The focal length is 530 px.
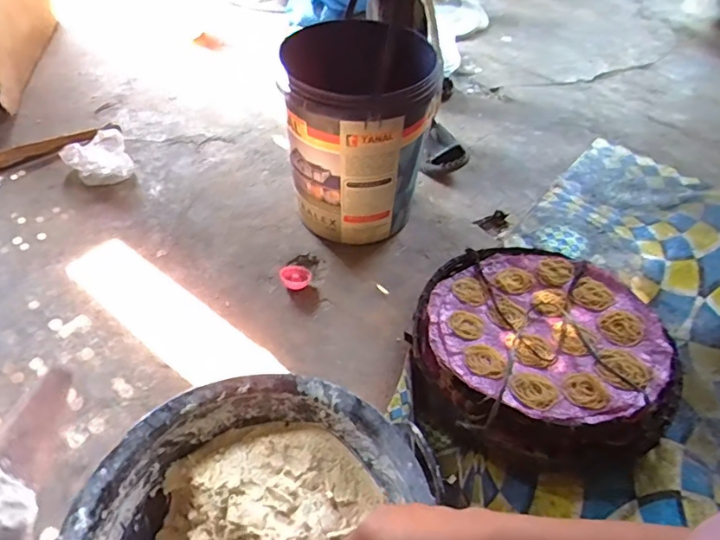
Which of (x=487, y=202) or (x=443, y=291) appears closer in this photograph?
(x=443, y=291)

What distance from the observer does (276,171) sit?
1.335 m

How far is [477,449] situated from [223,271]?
60.6 cm

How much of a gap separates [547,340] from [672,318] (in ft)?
1.104

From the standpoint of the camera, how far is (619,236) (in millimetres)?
1215

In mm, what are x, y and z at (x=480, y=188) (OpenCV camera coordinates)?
(296, -200, 1306)

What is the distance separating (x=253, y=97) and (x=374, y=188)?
0.659 metres

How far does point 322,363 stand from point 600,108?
108.5cm

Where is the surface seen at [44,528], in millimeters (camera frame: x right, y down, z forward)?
(-454, 372, 768)

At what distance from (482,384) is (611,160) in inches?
32.23

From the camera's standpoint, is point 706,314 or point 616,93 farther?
point 616,93

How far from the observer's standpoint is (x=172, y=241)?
115.2 centimetres

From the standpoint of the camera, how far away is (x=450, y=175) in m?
1.305

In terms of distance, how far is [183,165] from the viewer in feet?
4.423

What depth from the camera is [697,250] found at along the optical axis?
118.9cm

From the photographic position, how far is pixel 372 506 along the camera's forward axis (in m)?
0.706

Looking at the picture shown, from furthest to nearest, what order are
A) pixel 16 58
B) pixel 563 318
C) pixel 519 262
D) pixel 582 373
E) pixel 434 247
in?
pixel 16 58
pixel 434 247
pixel 519 262
pixel 563 318
pixel 582 373

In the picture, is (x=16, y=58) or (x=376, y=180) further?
(x=16, y=58)

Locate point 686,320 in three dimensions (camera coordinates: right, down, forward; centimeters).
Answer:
(64.9, 10.1, 105.9)

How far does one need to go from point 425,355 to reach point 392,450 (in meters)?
0.245

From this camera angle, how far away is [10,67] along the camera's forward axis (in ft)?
4.750

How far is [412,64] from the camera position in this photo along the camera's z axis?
1.002 meters

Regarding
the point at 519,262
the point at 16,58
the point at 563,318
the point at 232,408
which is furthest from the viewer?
the point at 16,58
